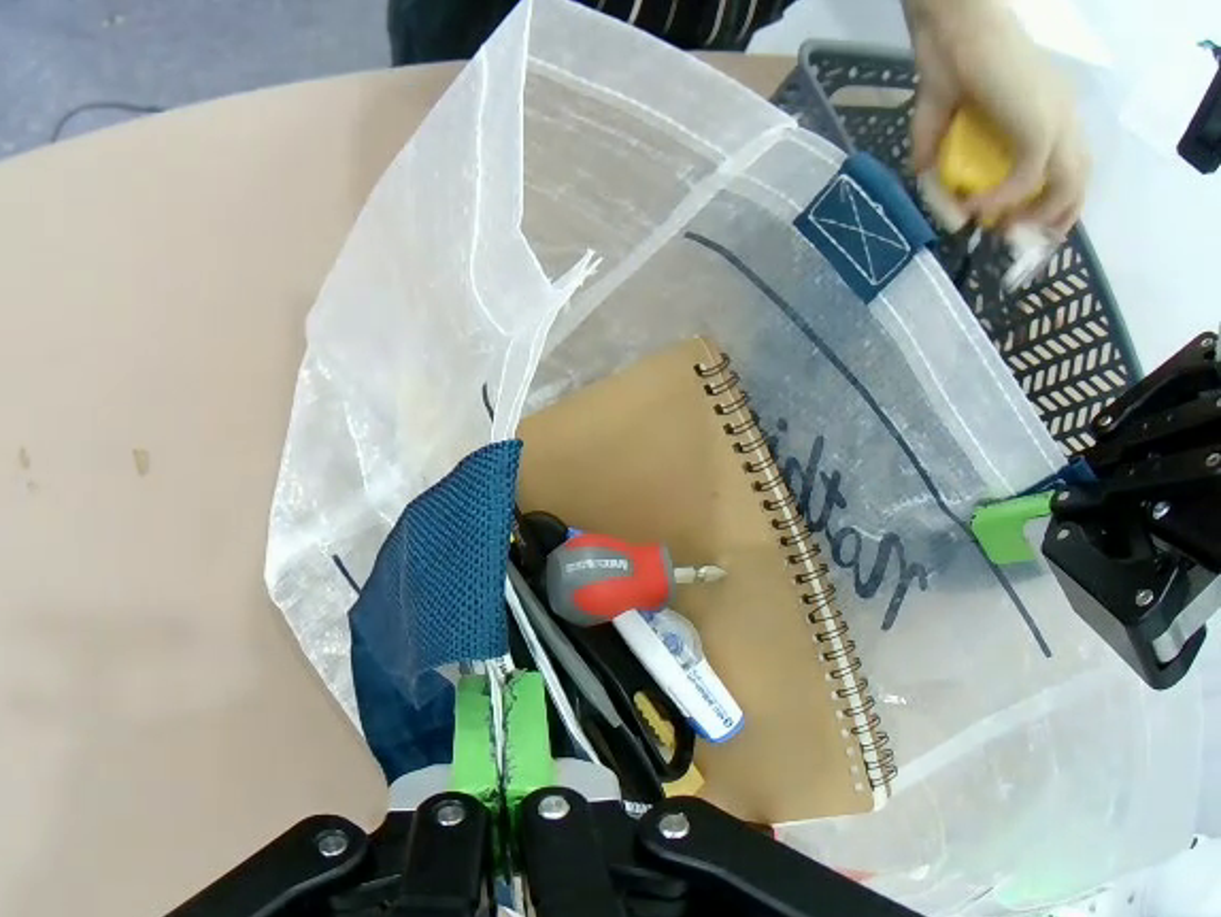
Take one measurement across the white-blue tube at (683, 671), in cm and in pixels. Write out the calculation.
Actual size ≈ 1.7 cm
Edges: (660, 689), (704, 656)
Size in pixels = √((704 − 660)² + (689 − 656)²) = 55 px
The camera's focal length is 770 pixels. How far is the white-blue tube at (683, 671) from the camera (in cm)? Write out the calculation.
Depth = focal length × actual size / size in pixels = 770 × 1.7 / 55 = 23.8 cm
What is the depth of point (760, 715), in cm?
23.6
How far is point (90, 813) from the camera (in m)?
0.286
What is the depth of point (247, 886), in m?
0.091
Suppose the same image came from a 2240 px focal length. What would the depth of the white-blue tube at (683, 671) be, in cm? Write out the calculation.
Depth = focal length × actual size / size in pixels = 2240 × 1.7 / 55 = 69.2 cm
